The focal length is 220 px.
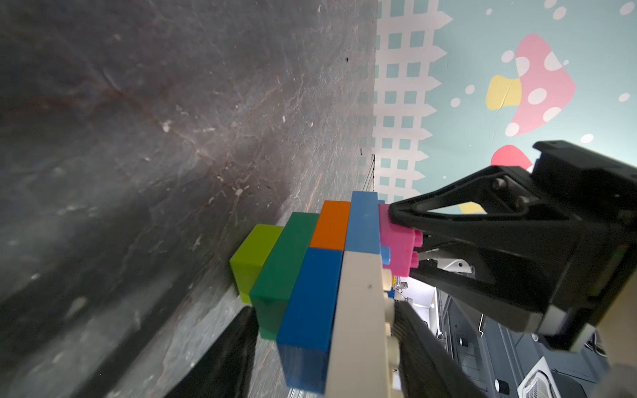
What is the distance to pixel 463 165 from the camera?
0.599 m

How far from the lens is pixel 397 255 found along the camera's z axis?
14.5 cm

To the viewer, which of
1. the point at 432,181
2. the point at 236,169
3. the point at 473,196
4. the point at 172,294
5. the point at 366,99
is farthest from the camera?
the point at 432,181

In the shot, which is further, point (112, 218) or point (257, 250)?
point (257, 250)

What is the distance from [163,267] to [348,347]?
7.5cm

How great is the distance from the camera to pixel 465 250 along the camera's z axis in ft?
0.551

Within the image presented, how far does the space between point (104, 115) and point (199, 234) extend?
0.053 m

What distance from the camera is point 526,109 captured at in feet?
1.643

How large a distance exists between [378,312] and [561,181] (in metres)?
0.124

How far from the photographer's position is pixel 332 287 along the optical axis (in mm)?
97

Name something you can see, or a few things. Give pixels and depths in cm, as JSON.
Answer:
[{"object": "dark green brick", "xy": [283, 261], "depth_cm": 11.5}, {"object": "pink brick", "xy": [397, 244], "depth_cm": 14.3}, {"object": "lime brick", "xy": [253, 255], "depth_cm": 12.1}, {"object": "white brick", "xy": [358, 309], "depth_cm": 8.7}]

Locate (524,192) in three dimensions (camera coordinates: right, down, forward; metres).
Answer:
(0.115, -0.001, 0.126)

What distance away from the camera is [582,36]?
42.2cm

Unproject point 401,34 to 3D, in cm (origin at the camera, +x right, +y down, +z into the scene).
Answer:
(18.6, -34.4, 51.6)

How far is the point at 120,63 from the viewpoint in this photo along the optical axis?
6.7 centimetres

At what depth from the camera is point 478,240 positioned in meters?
0.121

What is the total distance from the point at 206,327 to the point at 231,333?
0.051 metres

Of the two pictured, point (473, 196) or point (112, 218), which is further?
point (473, 196)
